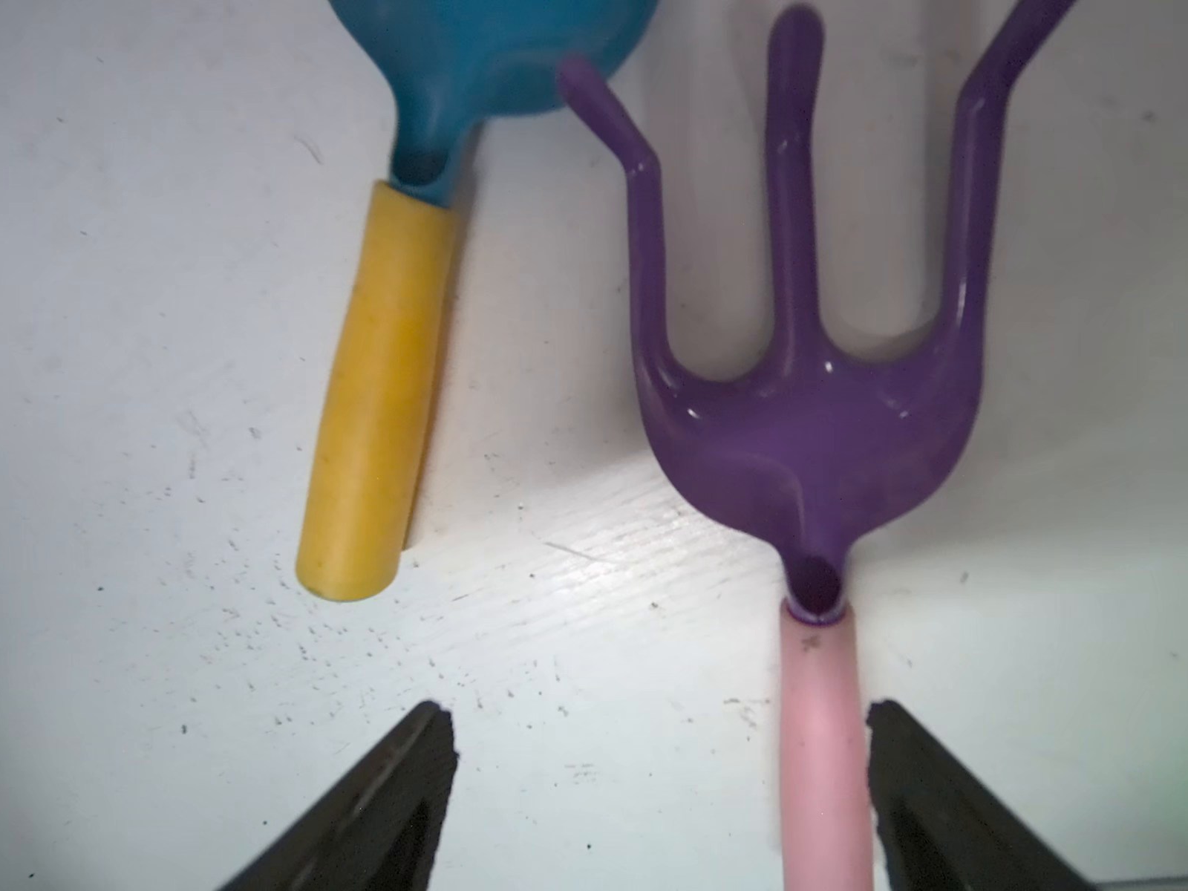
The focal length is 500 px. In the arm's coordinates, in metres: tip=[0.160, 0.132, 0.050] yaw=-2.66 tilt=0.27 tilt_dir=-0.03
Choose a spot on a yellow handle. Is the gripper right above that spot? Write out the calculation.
Yellow handle: pixel (385, 360)
Spot straight below the gripper: (692, 584)
Gap right in the image ≈ -0.067 m
Gap up in the image ≈ 0.057 m
Image right, in the arm's axes = (cos(yaw), sin(yaw)) = (cos(-2.66), sin(-2.66)) = (-0.886, -0.463)
Image up, in the arm's axes = (-sin(yaw), cos(yaw)) = (0.463, -0.886)
Move = gap right × image right + gap up × image up = -0.067 × (-0.886, -0.463) + 0.057 × (0.463, -0.886) = (0.086, -0.019) m
Goal = tip + move = (0.160, 0.132) + (0.086, -0.019) = (0.246, 0.113) m
Length of the move = √(0.086² + (-0.019)²) = 0.088 m
Lined up (within 0.02 m)? 0.088 ≥ 0.02, so no
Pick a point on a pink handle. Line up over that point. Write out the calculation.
Pink handle: pixel (826, 814)
Spot straight below the gripper: (692, 584)
Gap right in the image ≈ 0.038 m
Gap up in the image ≈ -0.046 m
Image right, in the arm's axes = (cos(yaw), sin(yaw)) = (cos(-2.66), sin(-2.66)) = (-0.886, -0.463)
Image up, in the arm's axes = (-sin(yaw), cos(yaw)) = (0.463, -0.886)
Move = gap right × image right + gap up × image up = 0.038 × (-0.886, -0.463) + (-0.046) × (0.463, -0.886) = (-0.055, 0.023) m
Goal = tip + move = (0.160, 0.132) + (-0.055, 0.023) = (0.105, 0.155) m
Length of the move = √((-0.055)² + 0.023²) = 0.060 m
Lined up before the move (within 0.02 m)? 0.060 ≥ 0.02, so no
